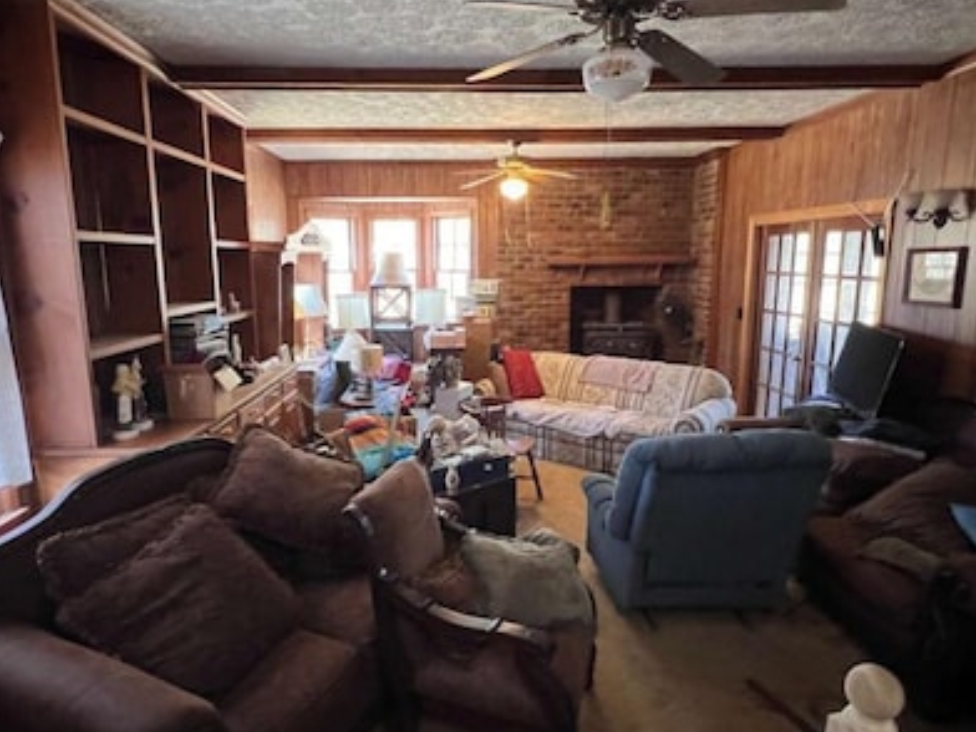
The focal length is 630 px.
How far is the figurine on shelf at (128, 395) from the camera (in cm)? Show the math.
Endpoints: (127, 362), (123, 439)
Actual span ≈ 35.4 cm
Span in pixels = sqrt((127 - 123)^2 + (439 - 362)^2) = 77 px
Distance from the camera = focal length * actual span / span in pixels = 630 * 35.4 / 77 = 289.6 cm
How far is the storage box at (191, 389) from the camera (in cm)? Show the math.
Endpoints: (192, 363), (192, 422)
Actual span ≈ 29.5 cm
Span in pixels = 422 - 363 = 59 px
Distance from the camera = focal length * actual span / span in pixels = 630 * 29.5 / 59 = 315.0 cm
